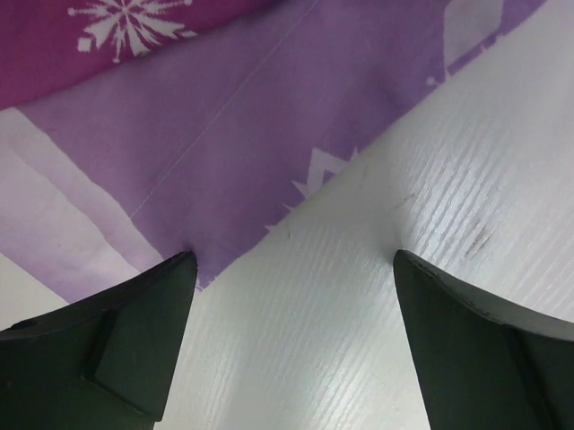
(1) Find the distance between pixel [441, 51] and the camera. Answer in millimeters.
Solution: 112 mm
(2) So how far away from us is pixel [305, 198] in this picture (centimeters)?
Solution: 13.9 cm
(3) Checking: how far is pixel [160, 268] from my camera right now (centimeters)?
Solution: 12.1 cm
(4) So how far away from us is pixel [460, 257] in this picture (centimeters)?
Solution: 14.2 cm
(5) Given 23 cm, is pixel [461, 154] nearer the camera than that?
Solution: yes
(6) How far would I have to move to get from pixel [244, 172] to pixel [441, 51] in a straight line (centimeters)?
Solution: 8.0 cm
